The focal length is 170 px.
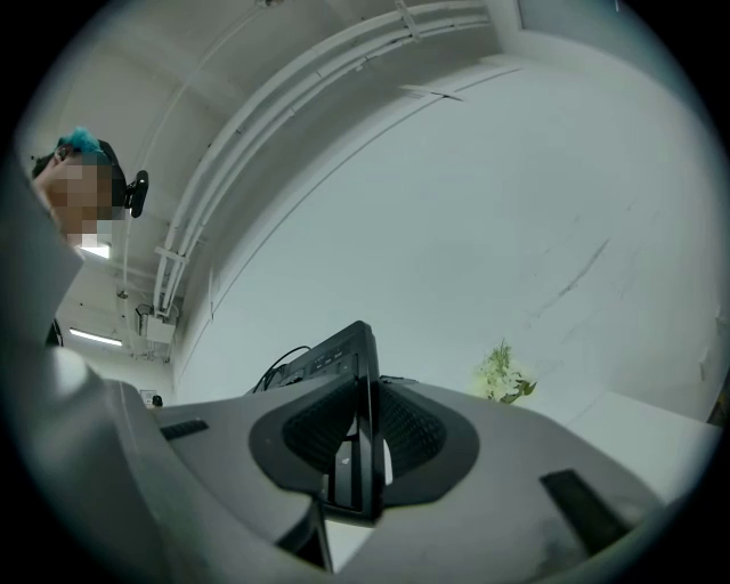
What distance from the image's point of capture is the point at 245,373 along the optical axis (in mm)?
881

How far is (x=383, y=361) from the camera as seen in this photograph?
0.51m

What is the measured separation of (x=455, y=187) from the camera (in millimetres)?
531

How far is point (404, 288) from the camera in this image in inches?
21.16

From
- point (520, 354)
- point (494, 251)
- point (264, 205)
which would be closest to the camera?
point (520, 354)

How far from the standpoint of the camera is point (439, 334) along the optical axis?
448mm

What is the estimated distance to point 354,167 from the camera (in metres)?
0.85

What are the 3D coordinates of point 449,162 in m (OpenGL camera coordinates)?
(0.348, 0.519, -0.567)

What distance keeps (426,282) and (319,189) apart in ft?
2.83

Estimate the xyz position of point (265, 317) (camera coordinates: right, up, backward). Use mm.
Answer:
(-559, -157, -885)

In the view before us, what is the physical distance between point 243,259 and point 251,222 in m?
0.47

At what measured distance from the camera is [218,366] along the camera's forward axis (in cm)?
114.7

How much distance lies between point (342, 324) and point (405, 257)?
32.3 cm

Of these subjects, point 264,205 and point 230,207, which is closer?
point 264,205

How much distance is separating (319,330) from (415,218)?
55.6cm

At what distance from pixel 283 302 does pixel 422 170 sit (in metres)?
0.89

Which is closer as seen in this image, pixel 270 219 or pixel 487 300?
pixel 487 300

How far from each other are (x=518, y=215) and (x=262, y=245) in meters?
1.42

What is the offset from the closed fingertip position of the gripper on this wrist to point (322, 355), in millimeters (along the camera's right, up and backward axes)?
(-32, -7, -42)

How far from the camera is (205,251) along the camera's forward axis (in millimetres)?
2049

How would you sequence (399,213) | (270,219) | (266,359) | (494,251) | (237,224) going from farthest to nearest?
(237,224), (270,219), (266,359), (399,213), (494,251)

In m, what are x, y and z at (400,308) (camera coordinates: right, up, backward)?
(0.112, -0.058, -0.524)

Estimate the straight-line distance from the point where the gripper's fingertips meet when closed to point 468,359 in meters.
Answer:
0.42

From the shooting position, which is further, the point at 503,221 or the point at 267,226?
the point at 267,226

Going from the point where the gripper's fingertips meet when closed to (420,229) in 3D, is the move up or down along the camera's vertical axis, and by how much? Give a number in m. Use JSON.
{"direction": "up", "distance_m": 0.259}

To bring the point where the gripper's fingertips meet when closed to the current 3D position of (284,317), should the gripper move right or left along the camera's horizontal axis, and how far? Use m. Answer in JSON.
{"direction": "left", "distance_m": 0.384}

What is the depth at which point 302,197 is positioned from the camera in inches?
40.15
